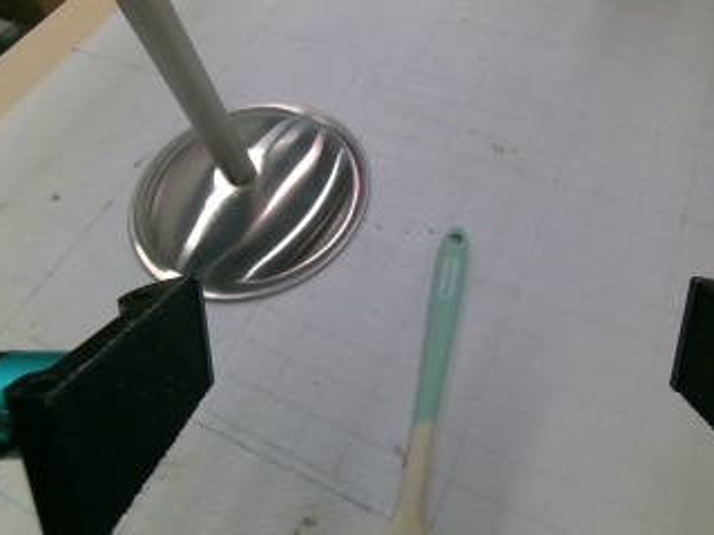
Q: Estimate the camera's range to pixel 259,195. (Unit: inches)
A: Maybe 11.4 in.
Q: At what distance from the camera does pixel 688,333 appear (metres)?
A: Somewhere near 0.086 m.
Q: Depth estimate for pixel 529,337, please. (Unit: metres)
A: Somewhere near 0.236 m.
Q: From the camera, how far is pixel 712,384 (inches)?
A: 3.1 in, roughly.
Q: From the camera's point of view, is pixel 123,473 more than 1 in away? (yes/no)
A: Yes.
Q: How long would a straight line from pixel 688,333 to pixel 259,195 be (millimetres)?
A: 241 mm or so.
